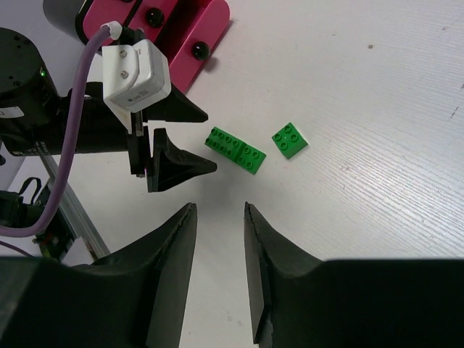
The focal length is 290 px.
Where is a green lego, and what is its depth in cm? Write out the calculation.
Pixel: (288, 141)
Endpoints: (280, 130), (298, 152)
Size in the image = sqrt((298 - 280)**2 + (152 - 130)**2) = 28 px
Real size ~ 3.5 cm
Depth = focal length * real size / size in the image = 290 * 3.5 / 28 = 36.2 cm
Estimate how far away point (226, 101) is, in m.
0.455
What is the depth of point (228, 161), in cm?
42.1
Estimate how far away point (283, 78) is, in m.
0.406
